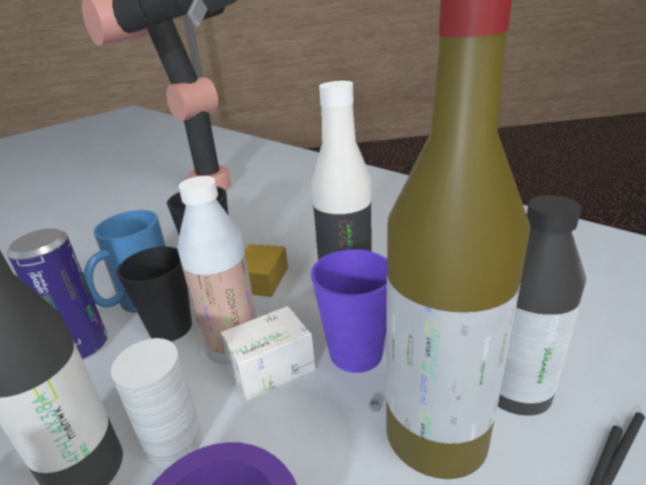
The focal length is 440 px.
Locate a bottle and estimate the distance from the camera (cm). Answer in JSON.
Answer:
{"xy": [19, 352], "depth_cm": 24.7}

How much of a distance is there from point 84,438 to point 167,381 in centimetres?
7.0

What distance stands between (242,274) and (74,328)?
0.603 ft

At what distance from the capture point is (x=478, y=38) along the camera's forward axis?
19.9cm

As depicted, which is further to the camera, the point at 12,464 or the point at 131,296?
the point at 131,296

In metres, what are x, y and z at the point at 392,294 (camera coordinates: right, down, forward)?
(0.041, 0.032, 0.273)

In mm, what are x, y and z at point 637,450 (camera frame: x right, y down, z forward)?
(223, 148, 335)

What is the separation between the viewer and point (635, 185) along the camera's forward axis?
234.3 cm

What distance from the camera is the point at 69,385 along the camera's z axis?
0.28 meters

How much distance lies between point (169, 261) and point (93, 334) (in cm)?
10.6

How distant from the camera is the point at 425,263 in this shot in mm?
238

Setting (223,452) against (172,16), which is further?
(172,16)

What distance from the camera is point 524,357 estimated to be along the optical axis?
335 millimetres

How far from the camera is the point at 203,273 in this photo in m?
0.37

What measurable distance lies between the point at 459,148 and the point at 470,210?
31 millimetres

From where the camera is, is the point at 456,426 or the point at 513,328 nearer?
the point at 456,426

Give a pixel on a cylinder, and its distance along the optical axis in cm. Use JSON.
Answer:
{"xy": [157, 400], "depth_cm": 30.1}

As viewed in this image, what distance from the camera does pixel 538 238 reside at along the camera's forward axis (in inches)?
11.95

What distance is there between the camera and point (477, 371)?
26.9cm
